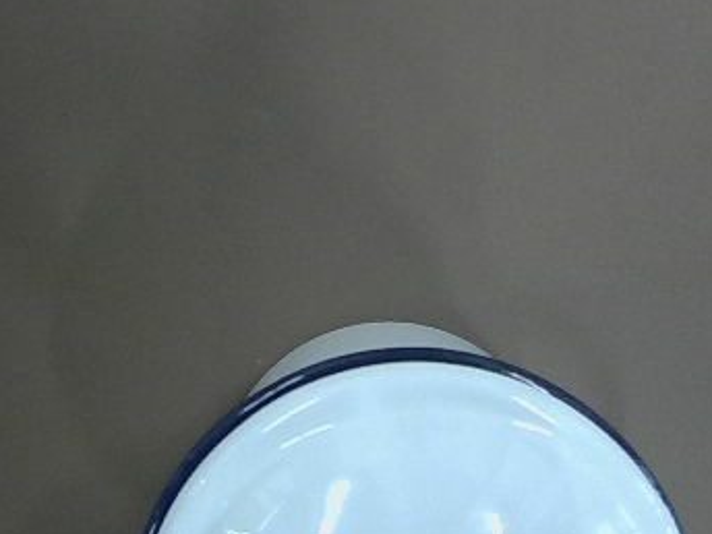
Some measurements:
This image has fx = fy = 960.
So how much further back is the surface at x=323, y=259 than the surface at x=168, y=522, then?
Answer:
102 mm
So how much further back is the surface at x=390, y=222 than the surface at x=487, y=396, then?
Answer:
106 mm
